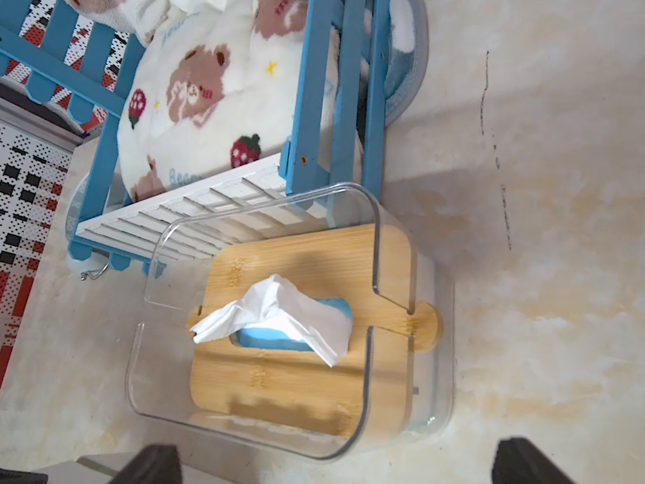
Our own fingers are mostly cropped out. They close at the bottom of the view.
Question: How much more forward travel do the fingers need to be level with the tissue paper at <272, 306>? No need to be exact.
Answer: About 5 inches along the axis.

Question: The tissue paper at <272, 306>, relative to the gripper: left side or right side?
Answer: Left, I think.

